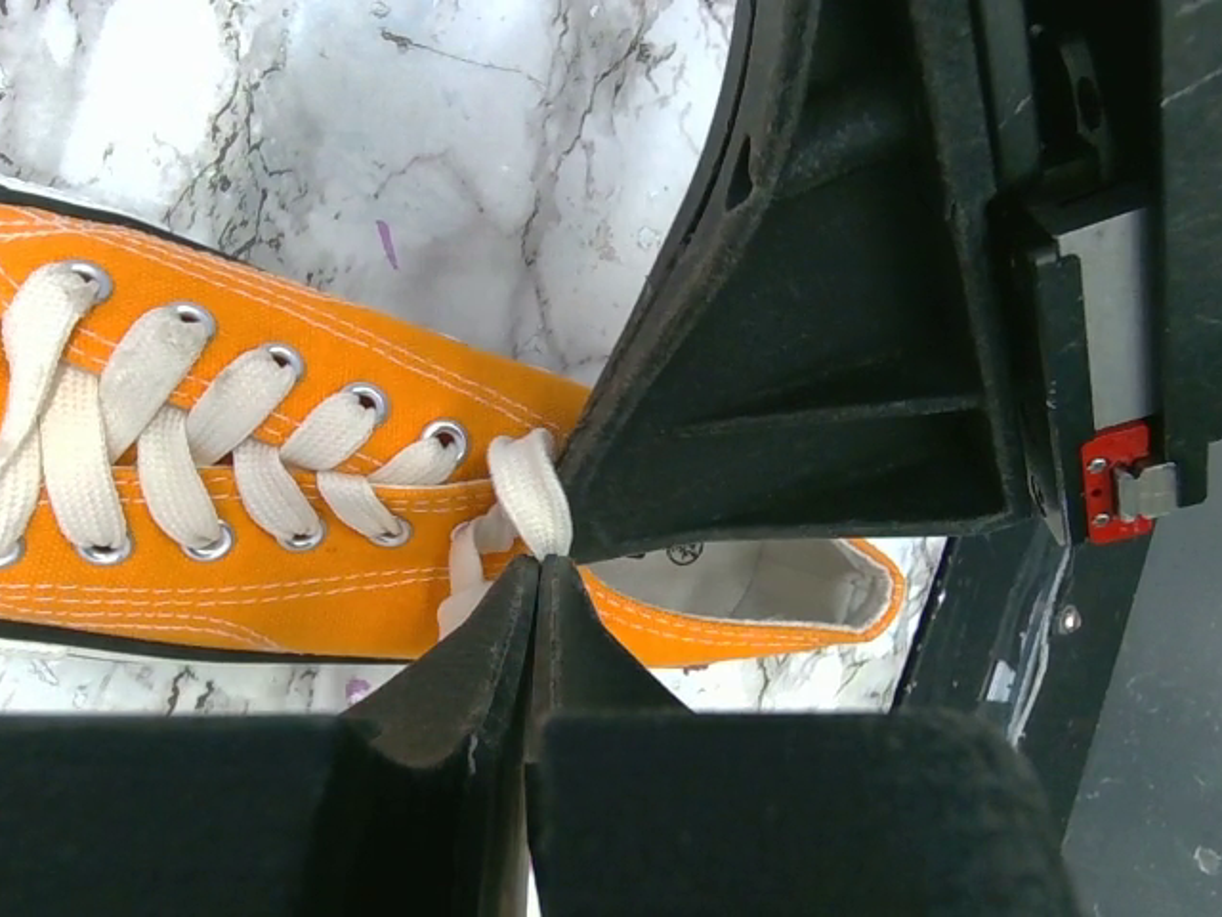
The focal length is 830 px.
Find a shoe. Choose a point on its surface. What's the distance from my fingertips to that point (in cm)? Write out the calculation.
Where the fingertips would meet: pixel (542, 573), depth: about 14.9 cm
Shoe: pixel (126, 453), depth: about 14.6 cm
Ahead = object depth - fingertip depth = 14.6 - 14.9 = -0.3 cm
Right of the fingertips: about -7.4 cm
Down from the fingertips: about -2.1 cm
Distance = sqrt(ahead^2 + right^2 + down^2) = sqrt((-0.3)^2 + (-7.4)^2 + (-2.1)^2) = 7.7 cm
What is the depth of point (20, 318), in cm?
13.1
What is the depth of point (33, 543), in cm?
14.3
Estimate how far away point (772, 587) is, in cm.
22.4
